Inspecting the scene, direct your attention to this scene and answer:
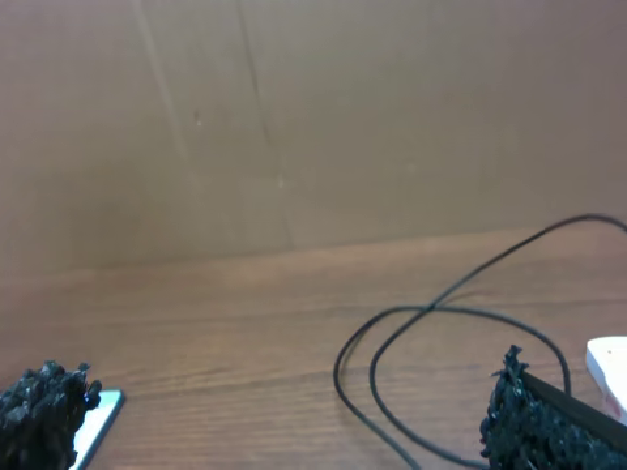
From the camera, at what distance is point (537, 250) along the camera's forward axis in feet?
1.843

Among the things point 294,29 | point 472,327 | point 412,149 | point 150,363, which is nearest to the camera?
point 472,327

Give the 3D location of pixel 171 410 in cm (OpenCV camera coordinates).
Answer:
(-14.7, 18.2, 43.1)

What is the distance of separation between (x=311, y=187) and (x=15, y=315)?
53.1 centimetres

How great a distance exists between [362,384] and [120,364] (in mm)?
300

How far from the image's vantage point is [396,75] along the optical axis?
54.4cm

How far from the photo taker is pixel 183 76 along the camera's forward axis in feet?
1.911

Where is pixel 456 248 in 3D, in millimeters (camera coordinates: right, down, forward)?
(198, 19, 601)

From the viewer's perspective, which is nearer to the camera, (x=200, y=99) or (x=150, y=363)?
(x=150, y=363)

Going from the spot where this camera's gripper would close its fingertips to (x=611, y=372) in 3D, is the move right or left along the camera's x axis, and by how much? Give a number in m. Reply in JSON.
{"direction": "right", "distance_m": 0.242}

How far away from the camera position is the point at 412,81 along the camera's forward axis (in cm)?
54.5

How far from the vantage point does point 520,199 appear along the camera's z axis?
59.8 centimetres

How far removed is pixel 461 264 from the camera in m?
0.566

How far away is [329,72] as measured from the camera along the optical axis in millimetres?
554

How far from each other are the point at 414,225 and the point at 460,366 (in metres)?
0.263

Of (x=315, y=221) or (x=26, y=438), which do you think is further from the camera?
(x=315, y=221)

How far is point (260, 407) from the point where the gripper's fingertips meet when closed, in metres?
0.351

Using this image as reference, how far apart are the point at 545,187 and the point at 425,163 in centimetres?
16.2

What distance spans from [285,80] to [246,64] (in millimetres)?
57

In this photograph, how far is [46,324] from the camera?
2.052ft

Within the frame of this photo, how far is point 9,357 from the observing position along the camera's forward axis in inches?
22.32

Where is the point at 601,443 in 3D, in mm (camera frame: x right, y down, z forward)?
(43, 31, 66)

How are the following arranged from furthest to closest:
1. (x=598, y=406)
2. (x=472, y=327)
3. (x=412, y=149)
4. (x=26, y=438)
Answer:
1. (x=412, y=149)
2. (x=472, y=327)
3. (x=598, y=406)
4. (x=26, y=438)

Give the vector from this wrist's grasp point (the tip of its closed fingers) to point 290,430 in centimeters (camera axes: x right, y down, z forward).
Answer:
(-1.6, 14.4, 29.1)

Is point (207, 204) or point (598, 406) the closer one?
point (598, 406)

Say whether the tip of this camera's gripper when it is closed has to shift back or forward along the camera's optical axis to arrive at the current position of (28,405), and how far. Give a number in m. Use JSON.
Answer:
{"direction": "back", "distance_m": 0.022}

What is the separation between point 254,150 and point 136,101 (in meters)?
0.188
